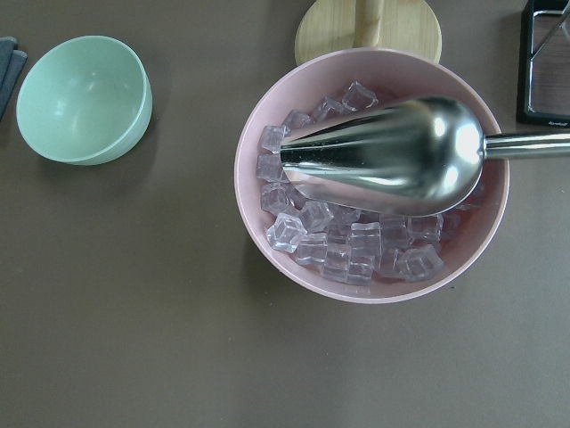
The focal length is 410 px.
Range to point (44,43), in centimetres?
48.9 centimetres
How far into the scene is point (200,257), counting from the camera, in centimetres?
40.4 centimetres
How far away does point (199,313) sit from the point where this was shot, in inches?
15.4 inches
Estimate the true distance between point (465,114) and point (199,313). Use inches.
11.2 inches
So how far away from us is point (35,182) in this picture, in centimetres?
44.6 centimetres
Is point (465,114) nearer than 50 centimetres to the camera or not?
yes
